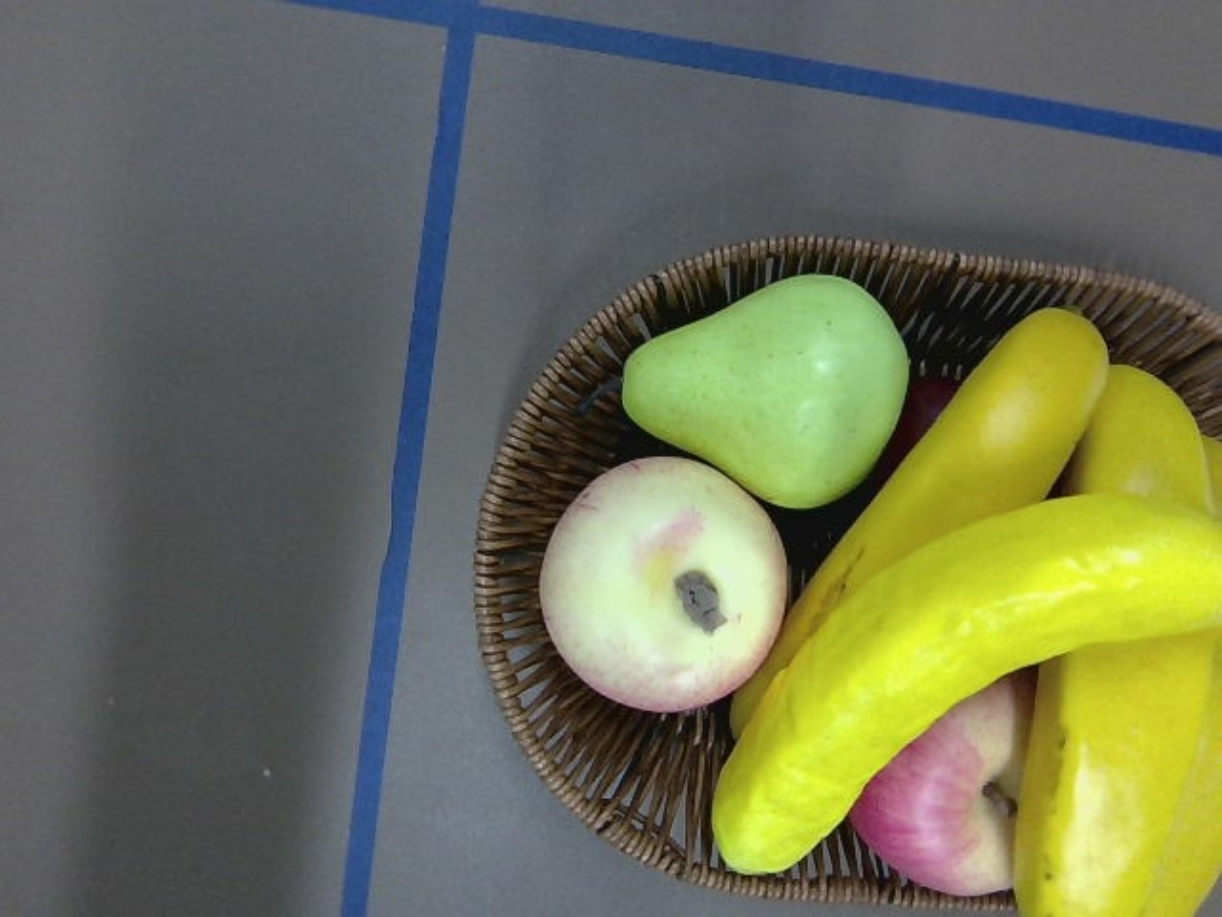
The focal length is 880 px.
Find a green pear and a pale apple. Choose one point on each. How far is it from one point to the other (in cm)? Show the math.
Green pear: pixel (772, 383), depth ≈ 27.0 cm
Pale apple: pixel (659, 583), depth ≈ 26.5 cm
Difference in the image plane ≈ 7.0 cm
Depth difference = 27.0 − 26.5 = 0.5 cm
Distance = √(difference in the image plane² + depth difference²) = √(7.0² + 0.5²) = 7.0 cm
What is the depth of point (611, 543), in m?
0.270
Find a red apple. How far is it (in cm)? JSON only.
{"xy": [948, 812], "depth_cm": 27.2}
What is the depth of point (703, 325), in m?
0.288
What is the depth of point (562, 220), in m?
0.332
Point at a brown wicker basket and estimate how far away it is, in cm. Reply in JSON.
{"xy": [573, 755], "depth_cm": 31.1}
